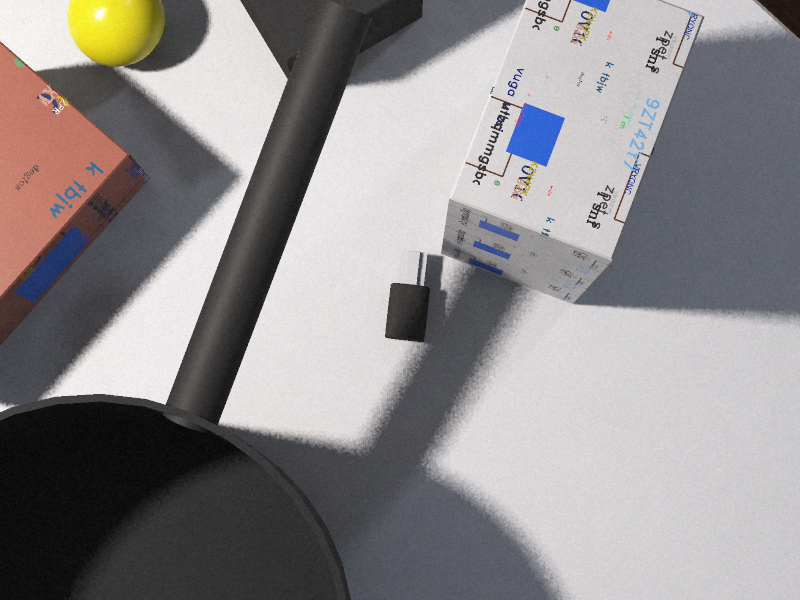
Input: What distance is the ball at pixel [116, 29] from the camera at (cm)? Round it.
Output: 84 cm
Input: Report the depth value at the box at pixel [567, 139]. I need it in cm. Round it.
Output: 70 cm
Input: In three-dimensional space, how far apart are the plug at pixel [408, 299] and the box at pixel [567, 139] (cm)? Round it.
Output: 17 cm
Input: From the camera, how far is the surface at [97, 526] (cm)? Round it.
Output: 86 cm
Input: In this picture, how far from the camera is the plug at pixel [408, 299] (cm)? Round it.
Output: 86 cm
